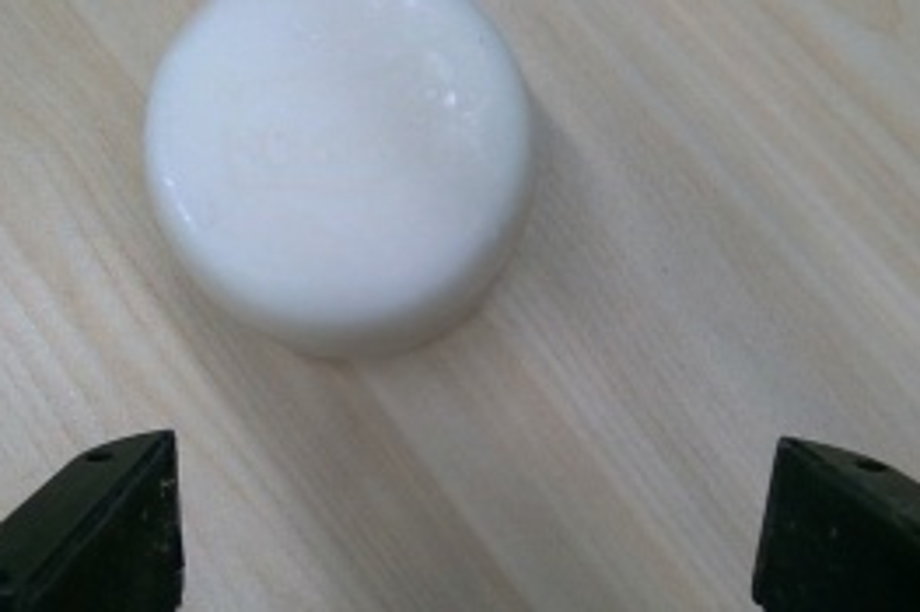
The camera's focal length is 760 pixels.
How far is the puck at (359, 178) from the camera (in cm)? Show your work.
Real size ~ 6.0 cm
Endpoints: (148, 178), (529, 178)
Size in pixels = 529 - 148 = 381 px
Depth = focal length * real size / size in pixels = 760 * 6.0 / 381 = 12.0 cm
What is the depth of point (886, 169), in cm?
15.4
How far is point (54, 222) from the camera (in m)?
0.156
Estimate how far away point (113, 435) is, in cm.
15.4
